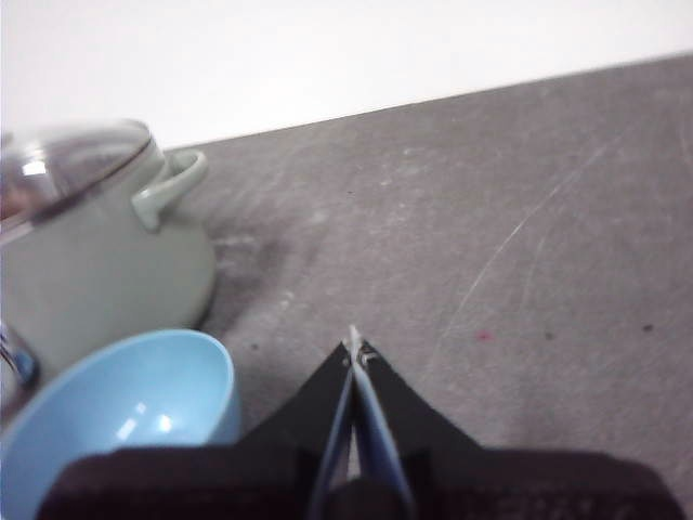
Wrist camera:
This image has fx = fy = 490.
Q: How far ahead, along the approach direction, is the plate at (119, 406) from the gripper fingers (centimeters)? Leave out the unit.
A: 12.4
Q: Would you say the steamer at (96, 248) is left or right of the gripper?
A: left
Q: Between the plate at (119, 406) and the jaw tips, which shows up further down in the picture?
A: the plate at (119, 406)
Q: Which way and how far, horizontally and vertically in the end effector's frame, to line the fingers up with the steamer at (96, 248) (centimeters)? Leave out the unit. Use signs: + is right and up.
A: (-15.0, -2.6)
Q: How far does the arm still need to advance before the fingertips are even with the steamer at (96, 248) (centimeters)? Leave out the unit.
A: 15.4
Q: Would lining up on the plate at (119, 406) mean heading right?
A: no
